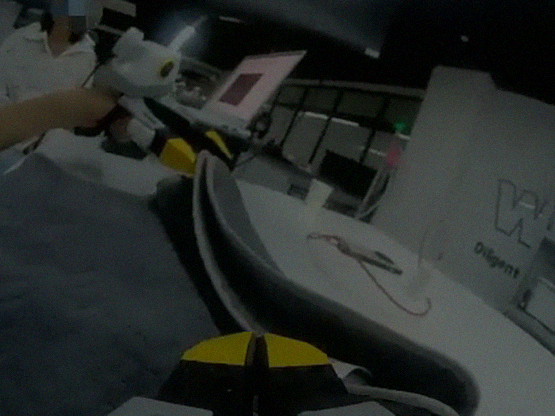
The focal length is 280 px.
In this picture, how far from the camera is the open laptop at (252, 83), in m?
Estimated at 0.68 metres.
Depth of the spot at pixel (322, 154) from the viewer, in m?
Roughly 4.30 metres from the viewpoint.
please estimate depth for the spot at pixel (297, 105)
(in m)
About 4.87 metres from the camera.
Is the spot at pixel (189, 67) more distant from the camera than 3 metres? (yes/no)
yes
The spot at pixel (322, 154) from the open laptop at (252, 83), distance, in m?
It's about 3.74 metres.
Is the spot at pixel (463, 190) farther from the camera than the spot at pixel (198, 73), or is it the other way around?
The spot at pixel (198, 73).
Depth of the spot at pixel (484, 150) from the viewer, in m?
Somewhere near 2.12 metres.
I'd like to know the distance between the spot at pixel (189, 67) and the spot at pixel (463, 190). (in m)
It's about 5.32 metres.
